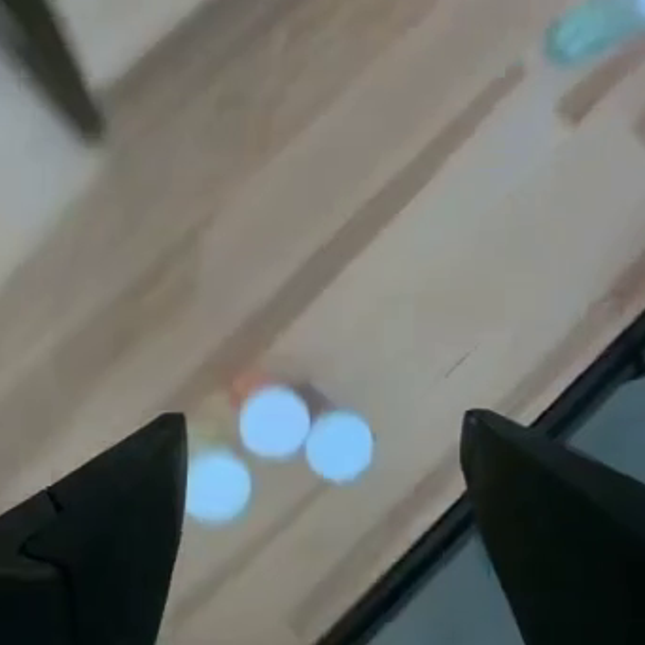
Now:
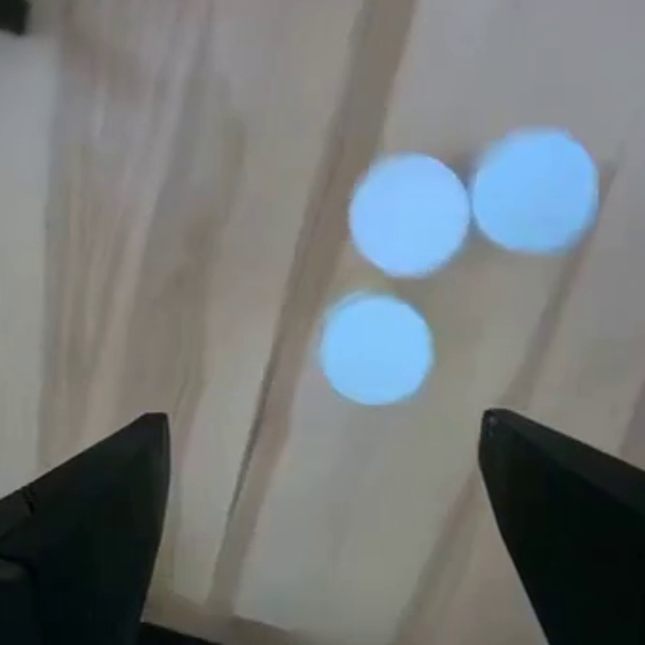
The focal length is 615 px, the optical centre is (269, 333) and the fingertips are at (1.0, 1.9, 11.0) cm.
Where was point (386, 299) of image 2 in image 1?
[239, 464]
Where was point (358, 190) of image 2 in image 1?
[255, 396]
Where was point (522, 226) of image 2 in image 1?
[324, 462]
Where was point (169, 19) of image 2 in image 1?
[189, 193]
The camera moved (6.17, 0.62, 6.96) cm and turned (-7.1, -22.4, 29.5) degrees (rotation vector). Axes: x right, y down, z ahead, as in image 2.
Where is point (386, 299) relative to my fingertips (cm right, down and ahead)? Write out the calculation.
In image 1: (239, 464)
Lens distortion: small
With the camera's turn undone = (239, 464) rotated by (7.1, 22.4, -29.5) degrees = (530, 329)
Shift in x = 530 - 386 = 144 px
Pixels from centre = 530 - 269 = 261 px
Depth = (focal length * move right - pixels from centre * move ahead) / shift = (615 * 6.17 - 261 * 6.96) / 144 = (3794.55 - 1816.56) / 144 = 1977.99 / 144 = 13.7 cm
Right of the camera = (x - centre x) * depth / focal length = (386 - 269) * 13.7 / 615 = 2.6 cm
Down from the camera = (y - centre y) * depth / focal length = (299 - 333) * 13.7 / 615 = -0.8 cm
From the fingertips = (right, down, depth) - fingertips = (2.6, -0.8, 13.7) - (1.0, 1.9, 11.0) = (1.6, -2.7, 2.7) cm
Would the fingertips close on that exact spot? no
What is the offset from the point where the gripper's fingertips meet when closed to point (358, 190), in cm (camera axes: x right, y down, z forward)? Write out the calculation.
In image 1: (255, 396)
Lens distortion: small
With the camera's turn undone = (255, 396) rotated by (7.1, 22.4, -29.5) degrees = (511, 258)
Shift in x = 511 - 358 = 153 px
Pixels from centre = 511 - 269 = 242 px
Depth = (focal length * move right - pixels from centre * move ahead) / shift = (615 * 6.17 - 242 * 6.96) / 153 = (3794.55 - 1684.32) / 153 = 2110.23 / 153 = 13.8 cm
Right of the camera = (x - centre x) * depth / focal length = (358 - 269) * 13.8 / 615 = 2.0 cm
Down from the camera = (y - centre y) * depth / focal length = (190 - 333) * 13.8 / 615 = -3.2 cm
From the fingertips = (right, down, depth) - fingertips = (2.0, -3.2, 13.8) - (1.0, 1.9, 11.0) = (1.0, -5.1, 2.8) cm
Would the fingertips close on that exact spot? no
